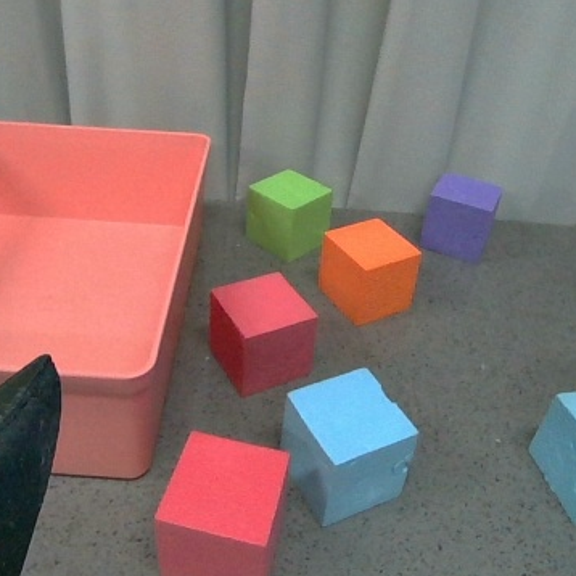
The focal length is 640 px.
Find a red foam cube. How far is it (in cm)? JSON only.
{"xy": [264, 325], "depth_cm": 44.8}
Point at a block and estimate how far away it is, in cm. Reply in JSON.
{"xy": [221, 507], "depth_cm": 32.8}
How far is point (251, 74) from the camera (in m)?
0.632
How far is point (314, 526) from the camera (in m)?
0.385
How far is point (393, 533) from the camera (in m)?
0.385
